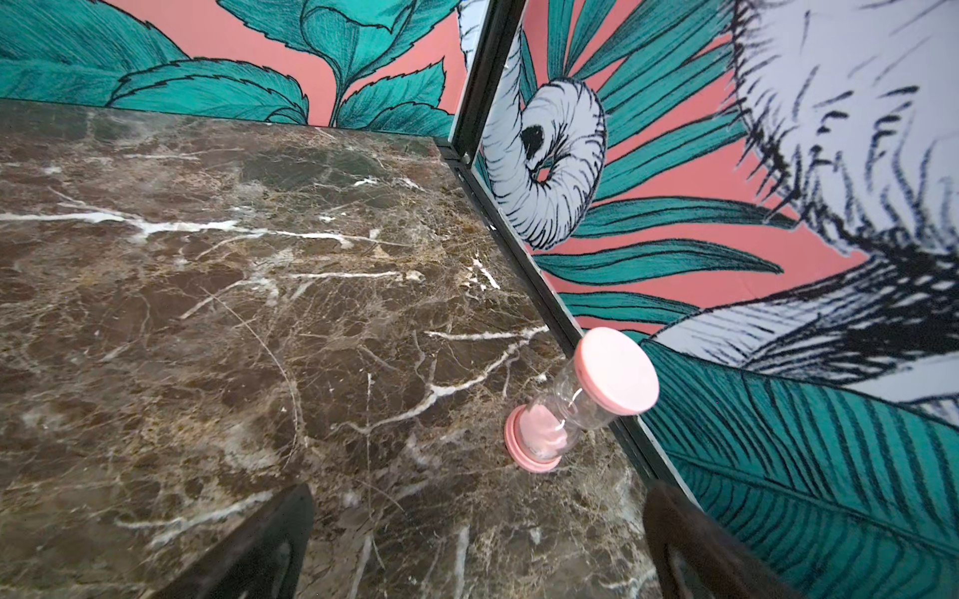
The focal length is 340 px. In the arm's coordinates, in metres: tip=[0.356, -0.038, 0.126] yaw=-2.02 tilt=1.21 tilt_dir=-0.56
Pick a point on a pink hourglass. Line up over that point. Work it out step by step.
Pink hourglass: pixel (576, 405)
Where the gripper would land: (408, 562)
Offset right in the image: about 0.070 m
Offset up in the image: about 0.058 m
Image right, in the arm's axes = (cos(yaw), sin(yaw)) = (cos(-2.02), sin(-2.02)) = (-0.434, -0.901)
Image up, in the arm's axes = (-sin(yaw), cos(yaw)) = (0.901, -0.434)
Move = offset right * image right + offset up * image up = 0.070 * (-0.434, -0.901) + 0.058 * (0.901, -0.434) = (0.022, -0.088) m
New position = tip + move = (0.356, -0.038) + (0.022, -0.088) = (0.378, -0.126) m
Length of the move = sqrt(0.022^2 + (-0.088)^2) = 0.091 m
Lined up before moving (within 0.02 m)? 0.091 >= 0.02, so no
